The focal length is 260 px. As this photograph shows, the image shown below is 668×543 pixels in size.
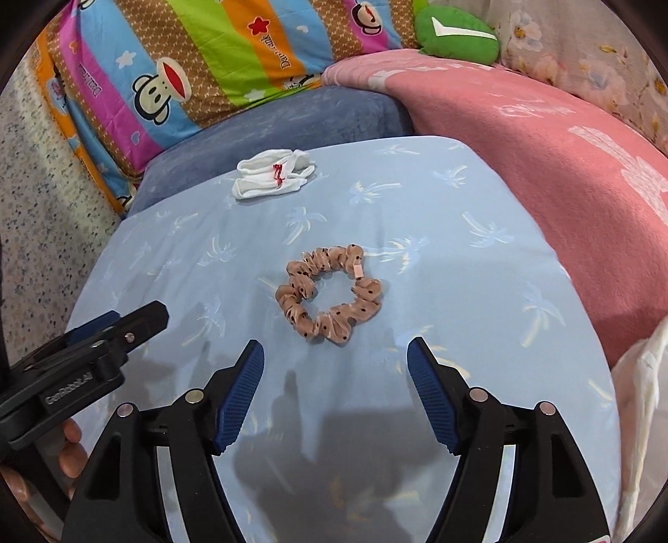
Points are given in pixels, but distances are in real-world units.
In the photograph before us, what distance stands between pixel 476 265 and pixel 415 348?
0.105 meters

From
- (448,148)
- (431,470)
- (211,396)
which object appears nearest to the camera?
(211,396)

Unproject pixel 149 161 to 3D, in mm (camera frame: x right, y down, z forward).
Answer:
(-625, -399, 630)

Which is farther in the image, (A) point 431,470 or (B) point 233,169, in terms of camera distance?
(B) point 233,169

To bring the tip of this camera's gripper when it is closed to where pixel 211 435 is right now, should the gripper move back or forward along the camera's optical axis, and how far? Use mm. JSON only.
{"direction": "back", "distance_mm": 69}

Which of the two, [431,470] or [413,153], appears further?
[413,153]

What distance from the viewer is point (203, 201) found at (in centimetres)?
32.2

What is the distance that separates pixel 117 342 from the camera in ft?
0.303

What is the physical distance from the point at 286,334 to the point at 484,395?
131 millimetres

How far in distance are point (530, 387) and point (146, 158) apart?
101.4 cm

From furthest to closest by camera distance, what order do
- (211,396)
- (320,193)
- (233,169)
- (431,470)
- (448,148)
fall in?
(233,169), (448,148), (320,193), (431,470), (211,396)

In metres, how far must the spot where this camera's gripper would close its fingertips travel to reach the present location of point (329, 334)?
0.026

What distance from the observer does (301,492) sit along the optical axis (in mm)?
107

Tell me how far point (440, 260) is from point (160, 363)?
0.799 ft

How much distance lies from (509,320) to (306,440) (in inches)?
5.85

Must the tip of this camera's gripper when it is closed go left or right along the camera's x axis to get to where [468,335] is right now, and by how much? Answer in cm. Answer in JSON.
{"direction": "right", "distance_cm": 8.2}

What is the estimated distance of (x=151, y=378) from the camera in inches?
6.59

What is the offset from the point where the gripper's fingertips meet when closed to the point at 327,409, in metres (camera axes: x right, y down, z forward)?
(-0.006, 0.037, 0.008)

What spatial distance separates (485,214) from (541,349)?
0.433ft

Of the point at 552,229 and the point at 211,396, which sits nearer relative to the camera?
the point at 211,396

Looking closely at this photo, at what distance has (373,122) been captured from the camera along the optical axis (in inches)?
20.53

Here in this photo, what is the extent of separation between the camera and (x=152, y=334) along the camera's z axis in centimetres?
12.1

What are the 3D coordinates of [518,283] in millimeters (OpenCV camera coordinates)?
(135, 2, 157)

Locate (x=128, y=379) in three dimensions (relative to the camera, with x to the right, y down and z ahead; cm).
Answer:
(-19.2, 9.1, 16.9)

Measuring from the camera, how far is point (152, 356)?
0.180 m

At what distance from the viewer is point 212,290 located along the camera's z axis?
21.2 centimetres

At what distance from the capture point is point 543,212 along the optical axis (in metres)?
0.275
